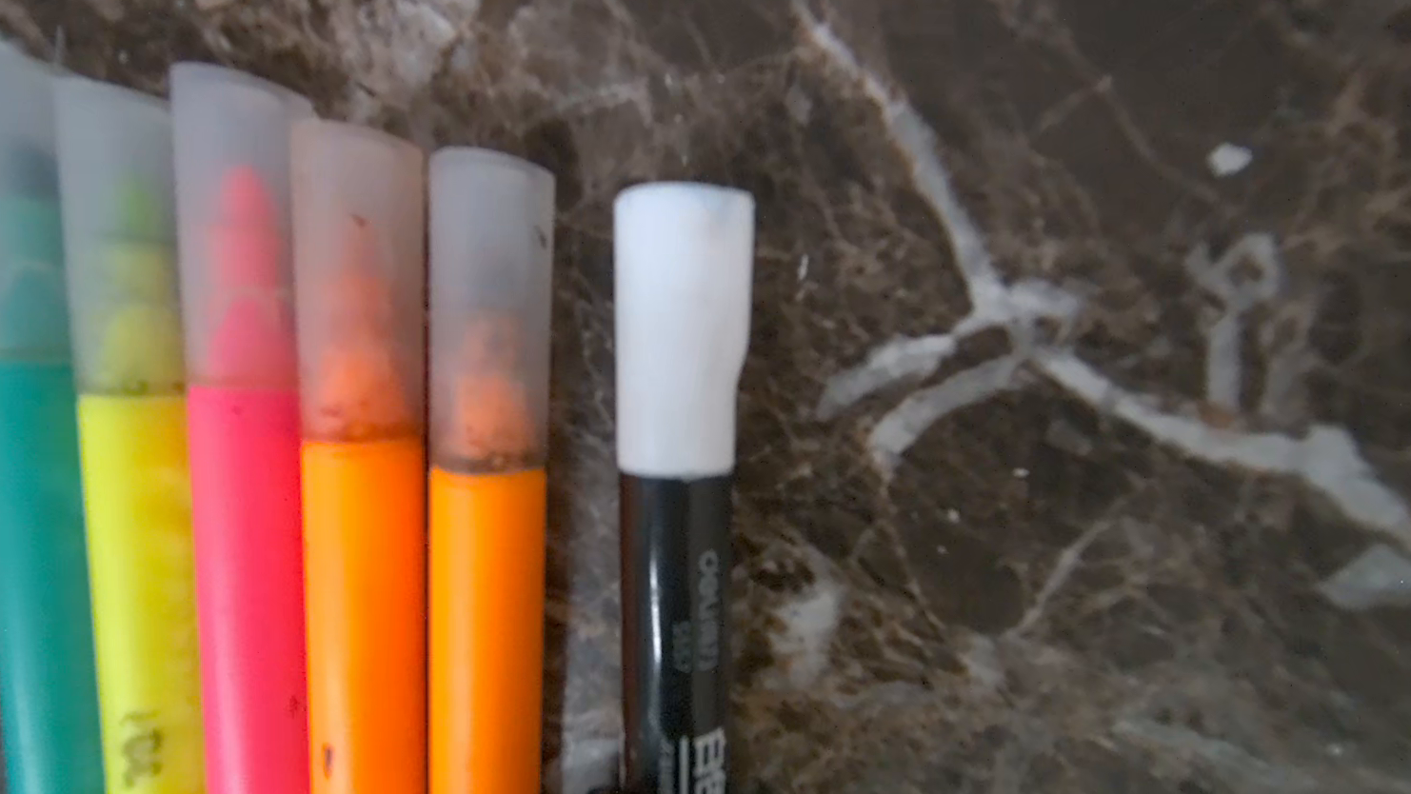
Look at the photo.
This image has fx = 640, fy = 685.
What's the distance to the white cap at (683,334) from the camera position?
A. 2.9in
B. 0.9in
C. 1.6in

A. 2.9in

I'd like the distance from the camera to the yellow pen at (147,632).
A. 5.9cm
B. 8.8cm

B. 8.8cm

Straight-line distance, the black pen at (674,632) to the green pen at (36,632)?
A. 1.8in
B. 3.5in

B. 3.5in

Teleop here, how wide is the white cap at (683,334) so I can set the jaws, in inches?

0.6in.

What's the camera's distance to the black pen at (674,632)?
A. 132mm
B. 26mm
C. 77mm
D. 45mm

C. 77mm

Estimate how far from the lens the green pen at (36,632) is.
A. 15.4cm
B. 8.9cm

B. 8.9cm

